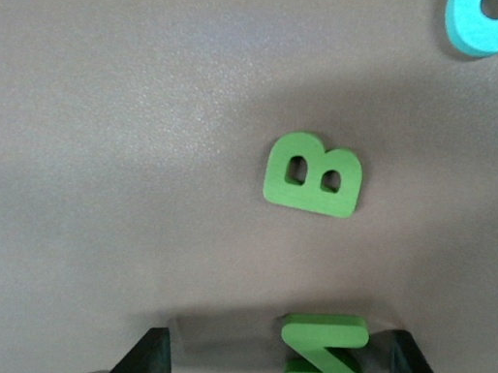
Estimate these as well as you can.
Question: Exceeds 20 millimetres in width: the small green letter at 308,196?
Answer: yes

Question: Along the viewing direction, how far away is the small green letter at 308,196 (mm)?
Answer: The camera is 124 millimetres from the small green letter at 308,196.

